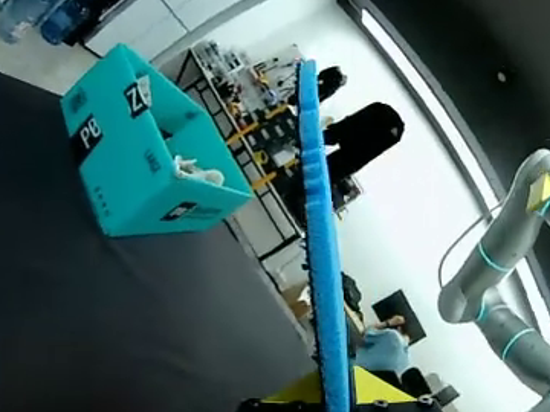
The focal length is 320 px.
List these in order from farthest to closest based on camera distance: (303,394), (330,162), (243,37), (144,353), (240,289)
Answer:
(243,37)
(330,162)
(240,289)
(144,353)
(303,394)

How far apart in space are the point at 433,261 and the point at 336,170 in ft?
5.27

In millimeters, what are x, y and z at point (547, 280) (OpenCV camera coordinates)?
(2792, 703, 2393)

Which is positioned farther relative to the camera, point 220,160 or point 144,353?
point 220,160

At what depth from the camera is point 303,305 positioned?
2.64m

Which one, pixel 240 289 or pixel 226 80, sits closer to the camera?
pixel 240 289

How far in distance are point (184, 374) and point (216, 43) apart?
11.509ft

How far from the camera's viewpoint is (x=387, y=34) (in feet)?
9.37

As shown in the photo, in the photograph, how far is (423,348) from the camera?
298.7 cm

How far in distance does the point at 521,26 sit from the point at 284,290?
3521 mm

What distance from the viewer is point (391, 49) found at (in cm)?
291.8

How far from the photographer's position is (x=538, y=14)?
1618 mm

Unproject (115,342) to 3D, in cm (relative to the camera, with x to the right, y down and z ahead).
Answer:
(-20.2, 15.4, 33.3)

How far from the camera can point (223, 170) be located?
0.81 m

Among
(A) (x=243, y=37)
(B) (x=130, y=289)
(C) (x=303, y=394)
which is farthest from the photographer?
(A) (x=243, y=37)

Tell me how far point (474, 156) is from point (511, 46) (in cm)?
121.2

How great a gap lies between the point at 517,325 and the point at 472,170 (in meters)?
2.71

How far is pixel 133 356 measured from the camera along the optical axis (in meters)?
0.34

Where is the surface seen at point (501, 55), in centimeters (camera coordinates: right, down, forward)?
(211.0, -160.2, 236.1)

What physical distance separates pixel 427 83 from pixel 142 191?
3119mm

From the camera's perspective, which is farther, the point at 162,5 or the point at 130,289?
the point at 162,5

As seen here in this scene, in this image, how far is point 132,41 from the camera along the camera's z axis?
8.453 feet

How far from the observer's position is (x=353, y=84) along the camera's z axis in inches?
132.18
